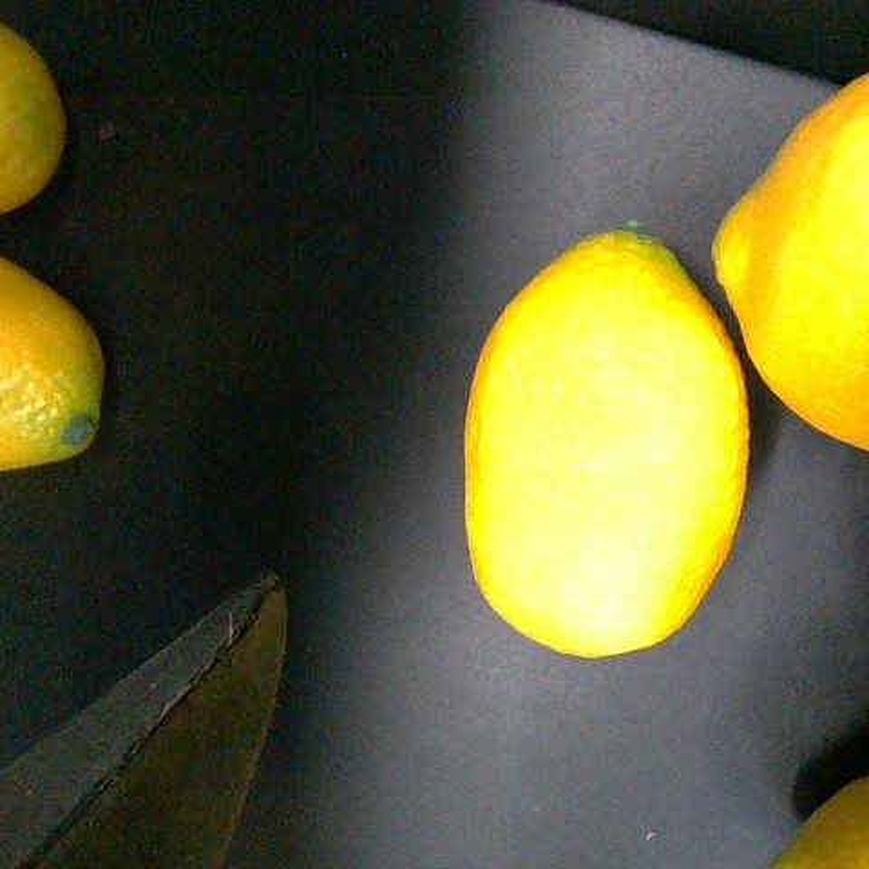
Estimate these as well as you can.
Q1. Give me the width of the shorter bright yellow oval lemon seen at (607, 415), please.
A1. approximately 51 millimeters

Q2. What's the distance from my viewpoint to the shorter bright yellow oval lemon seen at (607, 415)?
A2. approximately 119 millimeters

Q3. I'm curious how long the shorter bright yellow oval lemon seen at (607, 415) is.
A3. approximately 78 millimeters

